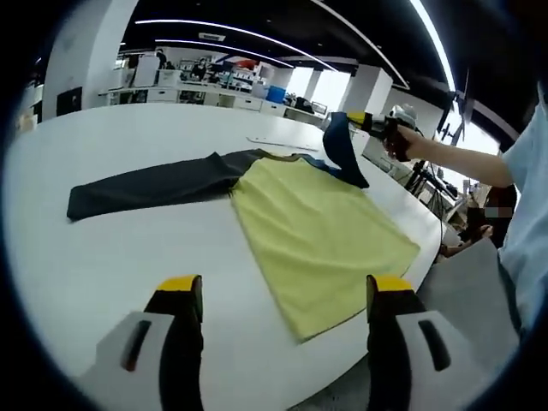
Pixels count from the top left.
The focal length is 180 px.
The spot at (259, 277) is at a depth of 183 millimeters.
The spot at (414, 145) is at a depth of 333 millimeters.
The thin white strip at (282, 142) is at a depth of 628 millimeters.
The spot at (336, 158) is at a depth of 454 millimeters.
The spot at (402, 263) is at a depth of 277 millimeters.
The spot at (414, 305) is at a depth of 61 millimeters.
